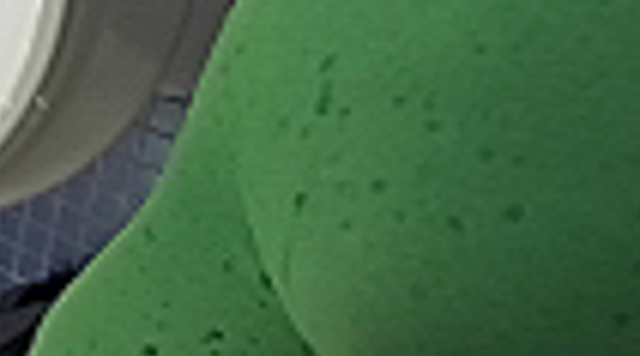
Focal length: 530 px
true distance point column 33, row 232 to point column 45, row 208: 0.050m
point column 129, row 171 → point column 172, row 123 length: 0.097m
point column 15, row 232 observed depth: 0.793m
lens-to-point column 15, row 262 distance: 0.804m
